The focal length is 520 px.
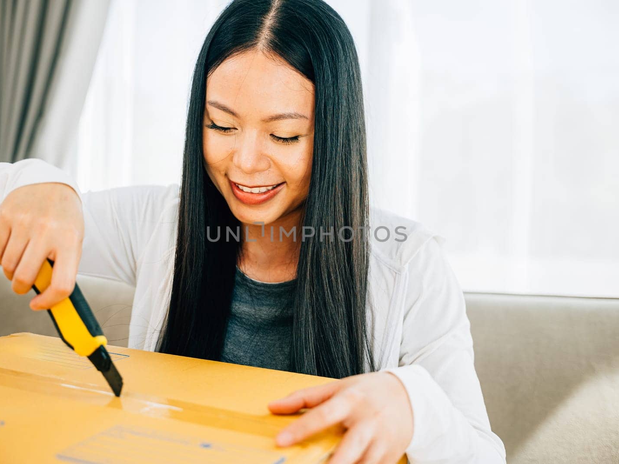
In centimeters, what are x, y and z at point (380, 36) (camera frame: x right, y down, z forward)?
(24, -67, 179)

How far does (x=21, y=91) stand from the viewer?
209cm

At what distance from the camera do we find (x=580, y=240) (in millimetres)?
1607

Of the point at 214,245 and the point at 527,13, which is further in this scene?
the point at 527,13

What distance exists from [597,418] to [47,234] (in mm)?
1137

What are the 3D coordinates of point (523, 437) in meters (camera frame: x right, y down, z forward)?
(0.48, 0.46, 1.18)

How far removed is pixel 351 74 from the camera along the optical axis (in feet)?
2.80

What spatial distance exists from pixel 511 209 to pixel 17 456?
1575 millimetres

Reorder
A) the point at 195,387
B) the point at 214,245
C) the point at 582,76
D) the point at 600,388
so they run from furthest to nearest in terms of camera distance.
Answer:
the point at 582,76 → the point at 600,388 → the point at 214,245 → the point at 195,387

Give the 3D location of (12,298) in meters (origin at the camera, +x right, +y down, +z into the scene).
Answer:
(-0.92, 0.21, 1.60)

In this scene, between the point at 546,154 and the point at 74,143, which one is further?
the point at 74,143

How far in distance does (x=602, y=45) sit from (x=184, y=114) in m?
1.42

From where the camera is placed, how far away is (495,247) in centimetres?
170

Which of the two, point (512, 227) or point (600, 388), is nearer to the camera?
point (600, 388)

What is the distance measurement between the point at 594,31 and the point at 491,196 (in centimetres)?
57

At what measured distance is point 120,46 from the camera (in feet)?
7.07

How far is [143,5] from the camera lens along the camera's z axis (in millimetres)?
2110

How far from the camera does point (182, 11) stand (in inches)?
81.0

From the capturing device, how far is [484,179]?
1688 millimetres

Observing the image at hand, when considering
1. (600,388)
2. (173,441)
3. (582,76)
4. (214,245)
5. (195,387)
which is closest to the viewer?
(173,441)

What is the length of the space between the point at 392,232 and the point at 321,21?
0.40 metres

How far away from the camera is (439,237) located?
3.12 ft

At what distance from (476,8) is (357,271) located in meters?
1.21
